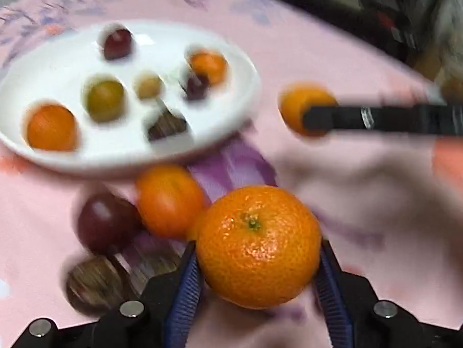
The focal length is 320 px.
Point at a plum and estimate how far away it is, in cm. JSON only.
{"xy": [106, 220], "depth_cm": 15.1}
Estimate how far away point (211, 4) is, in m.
0.516
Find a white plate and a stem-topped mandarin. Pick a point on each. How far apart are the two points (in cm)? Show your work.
White plate: at (58, 76), depth ≈ 27.6 cm
Stem-topped mandarin: at (258, 246), depth ≈ 9.5 cm
Offset in the image plane ≈ 24.7 cm
Depth offset = 27.6 - 9.5 = 18.1 cm
Distance = √(offset in the image plane² + depth offset²) = √(24.7² + 18.1²) = 30.6 cm
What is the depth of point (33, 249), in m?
0.153
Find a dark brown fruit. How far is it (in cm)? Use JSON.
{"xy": [93, 286], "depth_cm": 13.4}
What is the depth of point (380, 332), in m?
0.066
